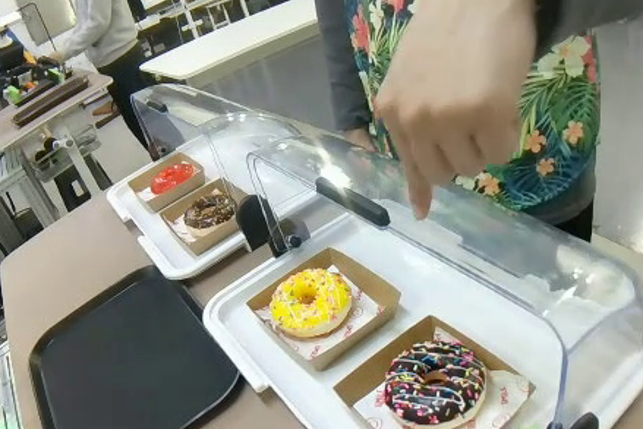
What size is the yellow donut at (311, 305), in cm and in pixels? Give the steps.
Actual size ≈ 9.2 cm
Edges: (271, 303), (350, 303)
Apparent size = 350 - 271 = 79 px
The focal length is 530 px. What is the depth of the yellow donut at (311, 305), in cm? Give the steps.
Distance = focal length * actual size / apparent size = 530 * 9.2 / 79 = 61.7 cm
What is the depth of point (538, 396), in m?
0.465
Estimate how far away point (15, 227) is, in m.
2.252
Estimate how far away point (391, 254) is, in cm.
66.8
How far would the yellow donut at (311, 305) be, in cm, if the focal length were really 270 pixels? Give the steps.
Distance = focal length * actual size / apparent size = 270 * 9.2 / 79 = 31.4 cm
